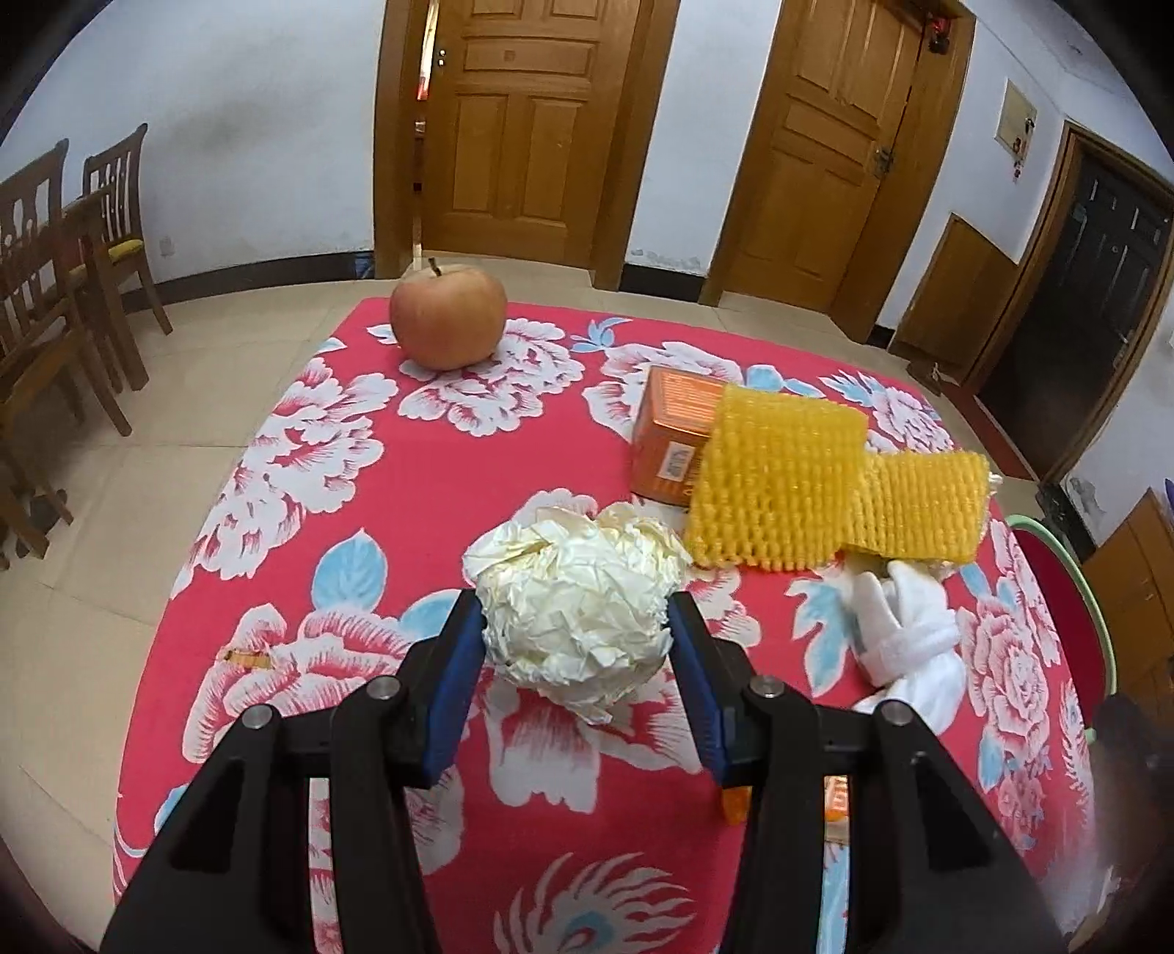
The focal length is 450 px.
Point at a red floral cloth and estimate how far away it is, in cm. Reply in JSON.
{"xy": [564, 833], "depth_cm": 11.1}
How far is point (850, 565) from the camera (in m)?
0.203
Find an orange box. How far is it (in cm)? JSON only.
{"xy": [674, 419], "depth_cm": 18.7}
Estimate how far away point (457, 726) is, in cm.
8.3
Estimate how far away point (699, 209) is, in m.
1.453
